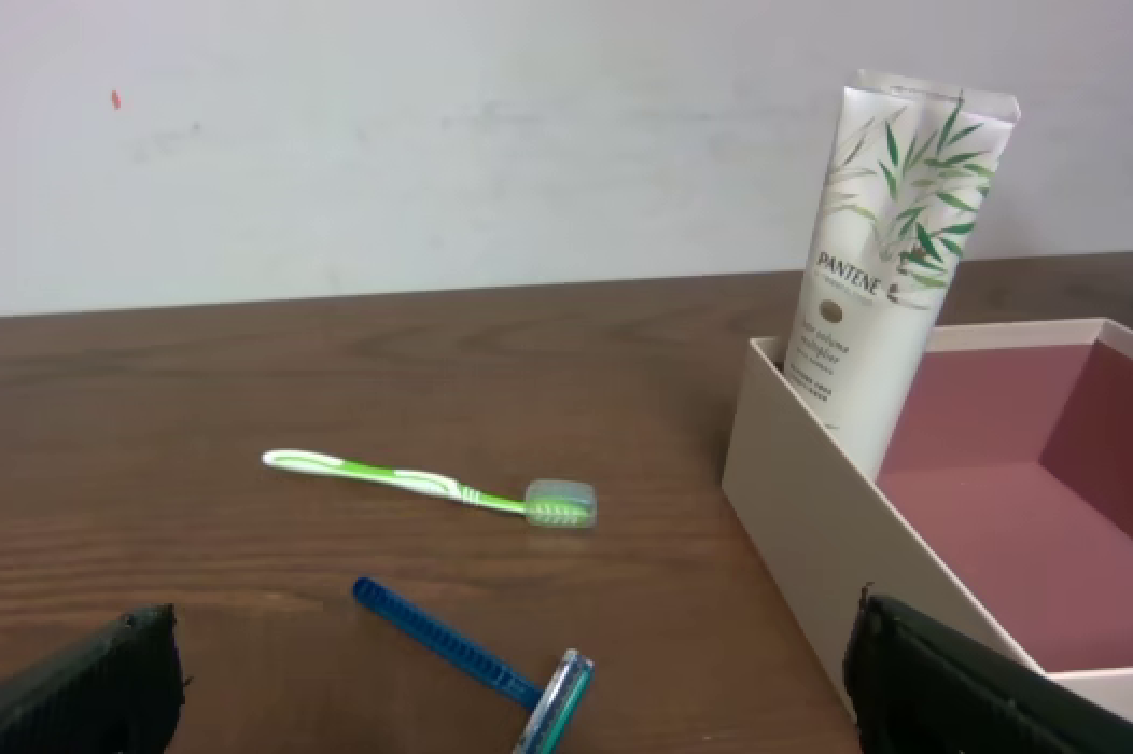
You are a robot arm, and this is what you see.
Operator: If this image were projected onto a see-through screen, is the white Pantene tube on the right or left for viewers behind the screen?
Robot: left
Operator: If the arm reached for the image centre instead of the white Pantene tube, which way would it be off from the white Pantene tube, right or left?
Robot: left
